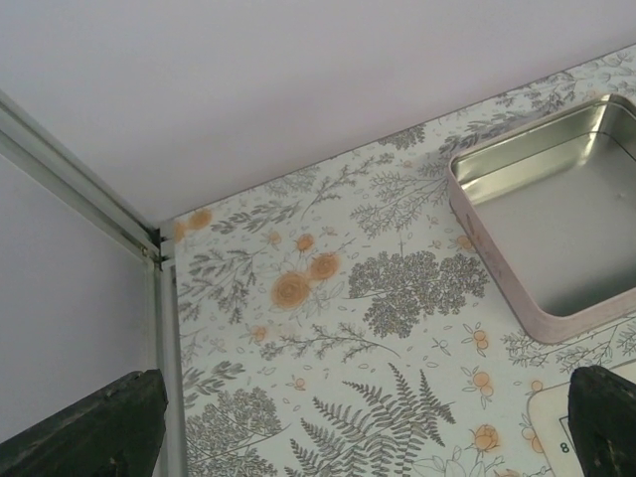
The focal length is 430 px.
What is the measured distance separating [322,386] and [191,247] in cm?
22.7

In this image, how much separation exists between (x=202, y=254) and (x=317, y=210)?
0.454 feet

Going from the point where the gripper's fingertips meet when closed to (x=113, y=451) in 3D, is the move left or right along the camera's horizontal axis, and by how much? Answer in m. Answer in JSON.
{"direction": "left", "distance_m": 0.048}

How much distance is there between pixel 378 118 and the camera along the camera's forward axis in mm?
500

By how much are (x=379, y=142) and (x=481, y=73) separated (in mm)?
140

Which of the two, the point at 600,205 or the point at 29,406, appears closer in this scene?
the point at 29,406

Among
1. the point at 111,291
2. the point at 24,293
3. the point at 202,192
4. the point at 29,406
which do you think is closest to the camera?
the point at 29,406

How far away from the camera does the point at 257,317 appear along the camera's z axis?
431 mm

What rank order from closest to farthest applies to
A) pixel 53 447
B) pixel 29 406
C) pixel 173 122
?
pixel 53 447 → pixel 29 406 → pixel 173 122

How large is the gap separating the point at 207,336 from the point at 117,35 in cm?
28.1

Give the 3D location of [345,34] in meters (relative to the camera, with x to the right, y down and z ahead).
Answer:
(0.026, -0.196, 0.410)

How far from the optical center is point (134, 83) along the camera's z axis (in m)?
0.412

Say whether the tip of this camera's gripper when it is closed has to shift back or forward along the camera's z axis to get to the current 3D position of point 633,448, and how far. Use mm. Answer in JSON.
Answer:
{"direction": "back", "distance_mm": 27}

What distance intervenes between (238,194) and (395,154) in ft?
0.630

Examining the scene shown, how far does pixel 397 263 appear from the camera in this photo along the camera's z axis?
41.6 centimetres

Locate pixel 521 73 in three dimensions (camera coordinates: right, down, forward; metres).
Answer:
(0.240, -0.196, 0.486)

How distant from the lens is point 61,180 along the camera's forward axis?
45.3 cm

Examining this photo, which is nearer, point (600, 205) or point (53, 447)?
point (53, 447)

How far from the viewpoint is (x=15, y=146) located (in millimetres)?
408

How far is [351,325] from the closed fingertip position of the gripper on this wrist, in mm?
307

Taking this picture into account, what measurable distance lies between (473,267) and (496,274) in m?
0.026

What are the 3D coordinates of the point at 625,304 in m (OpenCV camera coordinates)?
(0.235, 0.051, 0.307)

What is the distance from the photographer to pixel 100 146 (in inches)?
18.01

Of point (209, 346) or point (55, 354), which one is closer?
point (55, 354)

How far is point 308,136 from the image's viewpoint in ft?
1.643

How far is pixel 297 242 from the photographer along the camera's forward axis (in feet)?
1.524

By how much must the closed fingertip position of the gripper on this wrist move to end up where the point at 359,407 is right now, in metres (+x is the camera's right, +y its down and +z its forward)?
(0.024, 0.107, 0.262)
